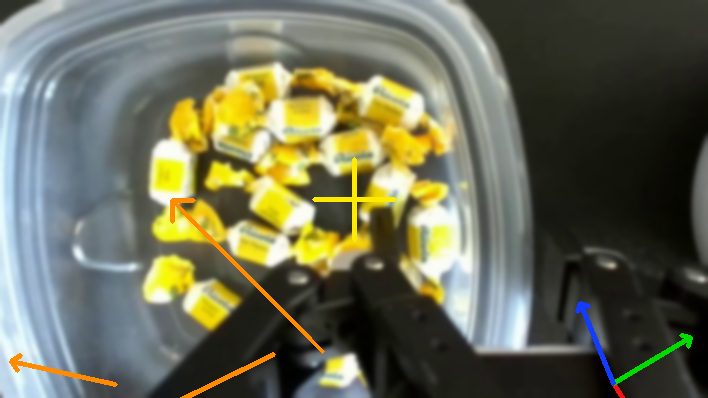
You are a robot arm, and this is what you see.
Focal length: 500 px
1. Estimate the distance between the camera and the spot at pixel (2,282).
15.7 cm.
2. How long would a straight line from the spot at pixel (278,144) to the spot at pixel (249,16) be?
4.5 cm.
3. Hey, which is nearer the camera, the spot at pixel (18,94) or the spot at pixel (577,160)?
The spot at pixel (18,94).
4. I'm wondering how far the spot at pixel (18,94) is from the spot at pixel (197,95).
5.6 cm.
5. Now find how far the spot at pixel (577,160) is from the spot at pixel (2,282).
19.7 cm.
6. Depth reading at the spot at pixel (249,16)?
17.4 cm.
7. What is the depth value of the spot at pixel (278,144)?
18.4 cm.
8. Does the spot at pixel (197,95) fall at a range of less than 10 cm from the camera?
No.
